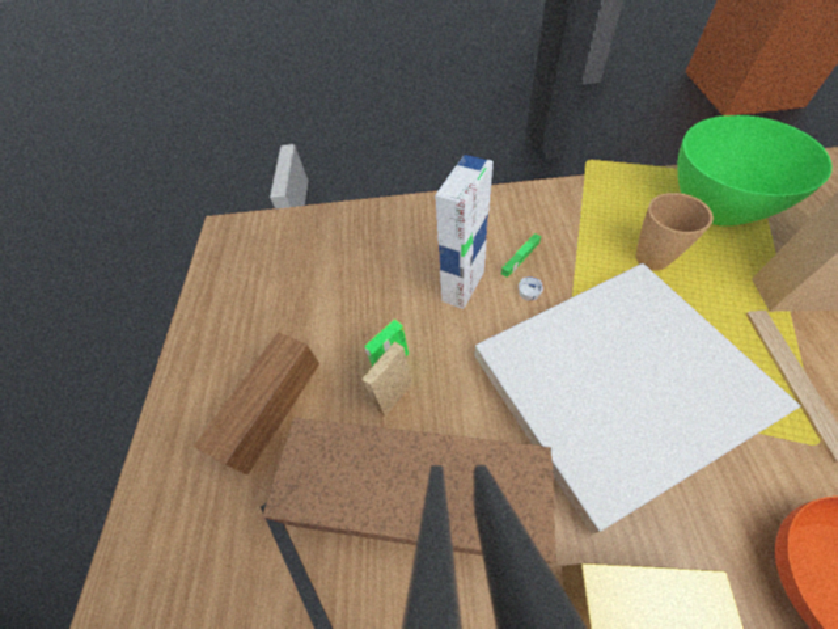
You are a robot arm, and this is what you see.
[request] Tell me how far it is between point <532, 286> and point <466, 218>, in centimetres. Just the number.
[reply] 18.5
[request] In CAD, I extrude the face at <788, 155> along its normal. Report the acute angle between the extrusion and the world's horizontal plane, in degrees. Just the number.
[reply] 17
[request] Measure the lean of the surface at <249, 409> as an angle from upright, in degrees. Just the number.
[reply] 90
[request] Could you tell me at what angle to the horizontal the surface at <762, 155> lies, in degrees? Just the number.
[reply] 67
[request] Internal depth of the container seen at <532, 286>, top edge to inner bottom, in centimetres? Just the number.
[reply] 1.1
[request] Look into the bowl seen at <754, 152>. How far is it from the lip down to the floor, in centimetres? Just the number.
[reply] 8.9
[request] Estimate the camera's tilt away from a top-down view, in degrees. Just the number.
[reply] 34
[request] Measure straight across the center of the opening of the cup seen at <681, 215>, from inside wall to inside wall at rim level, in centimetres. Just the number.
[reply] 6.6
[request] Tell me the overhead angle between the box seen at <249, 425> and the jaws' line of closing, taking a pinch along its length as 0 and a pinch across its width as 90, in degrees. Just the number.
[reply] 65
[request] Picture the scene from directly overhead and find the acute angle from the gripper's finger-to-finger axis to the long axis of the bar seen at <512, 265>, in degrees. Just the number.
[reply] 49
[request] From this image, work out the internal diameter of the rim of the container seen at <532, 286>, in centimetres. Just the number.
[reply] 2.9
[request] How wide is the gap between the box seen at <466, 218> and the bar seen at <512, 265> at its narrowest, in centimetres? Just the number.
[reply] 2.4
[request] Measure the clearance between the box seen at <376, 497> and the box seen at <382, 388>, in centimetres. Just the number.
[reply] 3.5
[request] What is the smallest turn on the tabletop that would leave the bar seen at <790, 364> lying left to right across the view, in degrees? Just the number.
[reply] 87
